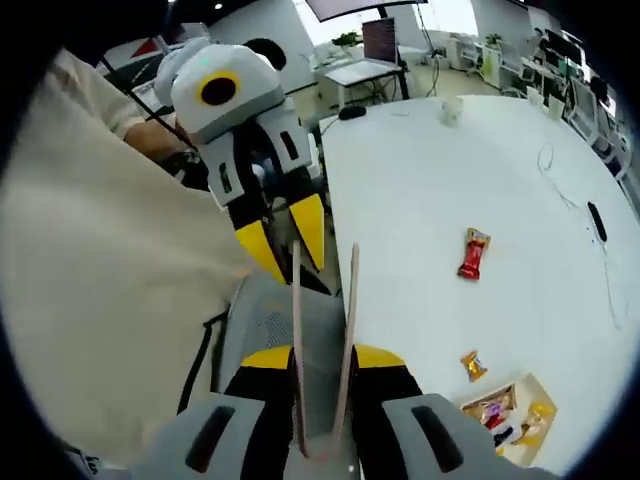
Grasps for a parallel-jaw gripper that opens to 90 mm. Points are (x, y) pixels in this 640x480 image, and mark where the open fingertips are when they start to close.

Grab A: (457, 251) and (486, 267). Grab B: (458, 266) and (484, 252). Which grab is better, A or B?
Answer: A

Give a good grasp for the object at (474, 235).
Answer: [[459, 250], [485, 261]]

